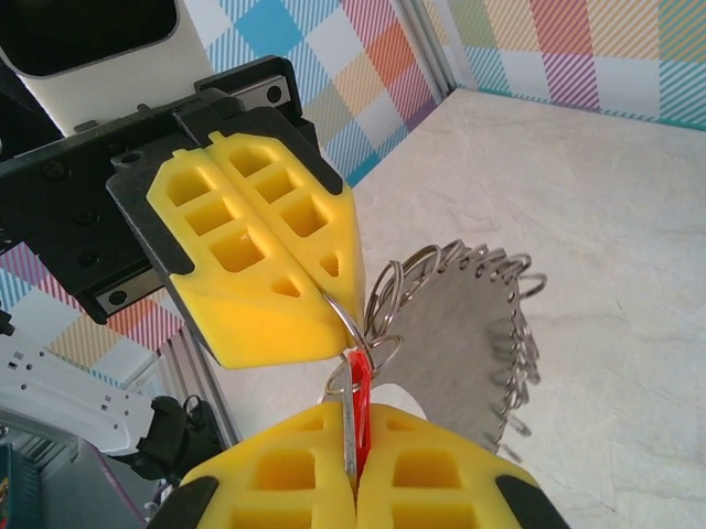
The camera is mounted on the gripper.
Tell me the distance between the camera and the keys seen at (356, 380). Measure in mm. Digits only.
Answer: 83
Identify whichever of the spot at (404, 422) and the grey metal plate seen at (458, 331) lies farther from the camera.
Answer: grey metal plate seen at (458, 331)
farther from camera: the spot at (548, 262) than the spot at (395, 228)? (Y/N)
Answer: N.
From the camera's point of view, how much farther is the spot at (325, 144) than the spot at (314, 226) in mm? Digits only.
Answer: 736
how far apart the keys seen at (356, 380) and the grey metal plate seen at (458, 331)
Measure in mm. Digits only.
Answer: 76
Which would the camera see as farther away: the spot at (555, 117) or the spot at (576, 327)?
Answer: spot at (555, 117)
Give an estimate of the distance between the spot at (576, 327) and the spot at (555, 117). Measure in mm. Digits only.
Answer: 374
